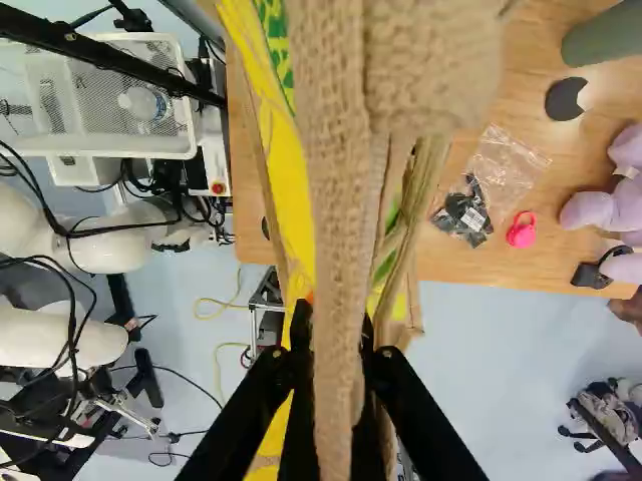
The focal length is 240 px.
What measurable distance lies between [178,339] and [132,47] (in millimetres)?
1641

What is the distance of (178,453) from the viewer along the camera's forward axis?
82.40 inches

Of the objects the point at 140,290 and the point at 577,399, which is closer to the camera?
the point at 140,290

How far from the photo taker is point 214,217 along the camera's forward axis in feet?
2.636

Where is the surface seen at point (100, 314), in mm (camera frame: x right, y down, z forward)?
(-1425, 398, 1482)

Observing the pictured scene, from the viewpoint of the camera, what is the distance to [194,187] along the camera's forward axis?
702mm

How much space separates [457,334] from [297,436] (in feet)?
5.719

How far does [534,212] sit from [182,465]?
3192 mm

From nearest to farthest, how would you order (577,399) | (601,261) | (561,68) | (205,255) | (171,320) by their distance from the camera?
(561,68) < (601,261) < (205,255) < (171,320) < (577,399)

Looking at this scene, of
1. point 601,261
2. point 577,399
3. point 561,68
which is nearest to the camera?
point 561,68

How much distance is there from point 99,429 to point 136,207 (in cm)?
152.4

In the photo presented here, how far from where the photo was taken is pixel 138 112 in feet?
1.568

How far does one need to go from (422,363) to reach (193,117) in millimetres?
1805

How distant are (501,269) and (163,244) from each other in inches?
37.79

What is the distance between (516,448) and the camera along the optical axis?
1999 millimetres

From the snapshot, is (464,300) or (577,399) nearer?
(464,300)

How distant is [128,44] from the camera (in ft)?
1.336

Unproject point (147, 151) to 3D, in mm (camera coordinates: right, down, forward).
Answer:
(-356, -194, 469)

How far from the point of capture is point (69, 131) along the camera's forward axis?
1.857ft

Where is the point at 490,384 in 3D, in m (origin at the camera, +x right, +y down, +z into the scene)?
(1.157, 0.962, 1.710)

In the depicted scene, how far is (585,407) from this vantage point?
168.0 cm

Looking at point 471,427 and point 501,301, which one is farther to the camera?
point 471,427

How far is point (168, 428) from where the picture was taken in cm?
195.2
